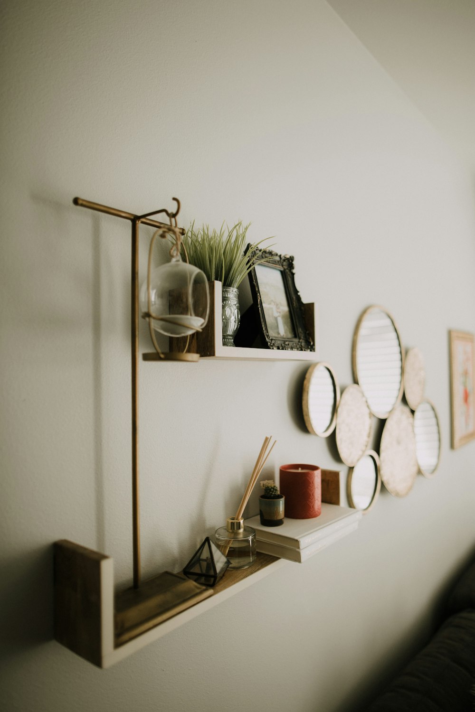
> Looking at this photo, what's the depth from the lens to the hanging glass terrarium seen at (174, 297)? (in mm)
The depth is 676 mm.
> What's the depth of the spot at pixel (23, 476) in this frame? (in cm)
65.1 cm or so.
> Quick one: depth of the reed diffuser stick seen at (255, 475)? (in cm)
It's 87.5 cm away.
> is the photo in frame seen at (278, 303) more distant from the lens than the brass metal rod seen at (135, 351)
yes
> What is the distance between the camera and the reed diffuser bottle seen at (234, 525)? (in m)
It's roughly 0.820 m from the lens.
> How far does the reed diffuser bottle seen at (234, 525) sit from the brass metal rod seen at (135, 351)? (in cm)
The distance is about 29.7 cm.
